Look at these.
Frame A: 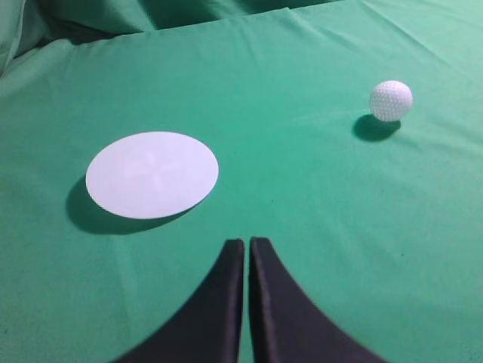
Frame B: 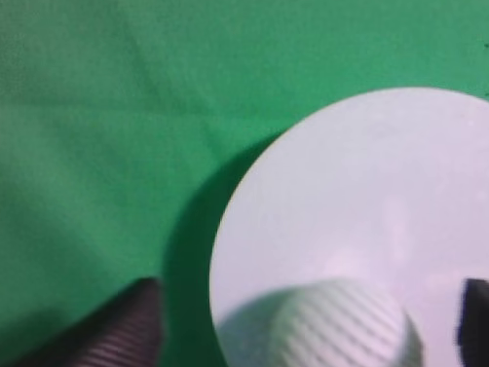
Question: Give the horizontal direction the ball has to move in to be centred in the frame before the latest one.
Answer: left

